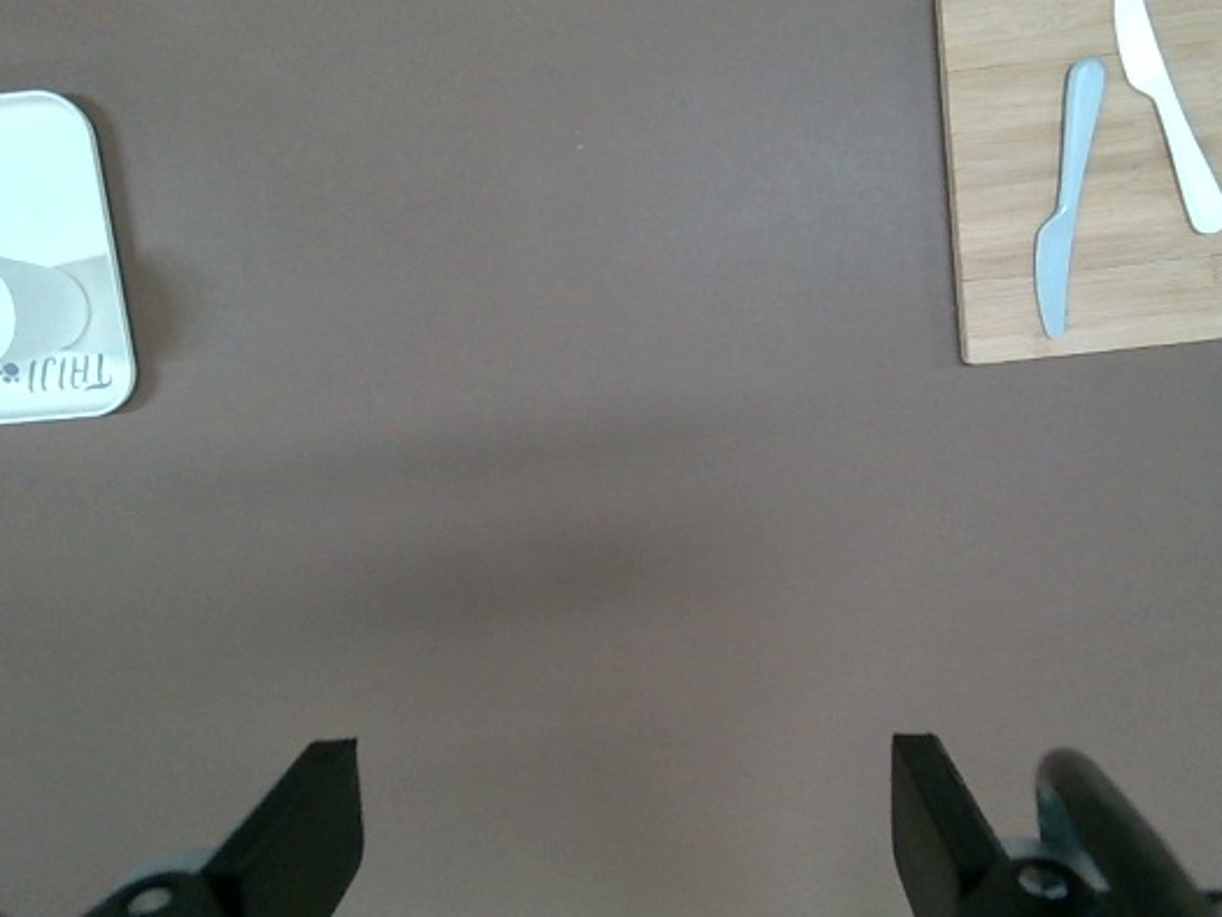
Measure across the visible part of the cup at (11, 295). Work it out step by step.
True size ~ 6.4 cm
Edges: (11, 259), (11, 361)
Size in pixels = 361 - 259 = 102 px
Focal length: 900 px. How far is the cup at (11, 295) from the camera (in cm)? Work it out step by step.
Distance = focal length * true size / size in pixels = 900 * 6.4 / 102 = 56.5 cm
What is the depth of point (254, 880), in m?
0.114
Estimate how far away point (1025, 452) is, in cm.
61.6
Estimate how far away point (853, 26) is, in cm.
58.0
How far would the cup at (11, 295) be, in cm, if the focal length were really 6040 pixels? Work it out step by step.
Distance = focal length * true size / size in pixels = 6040 * 6.4 / 102 = 379.0 cm
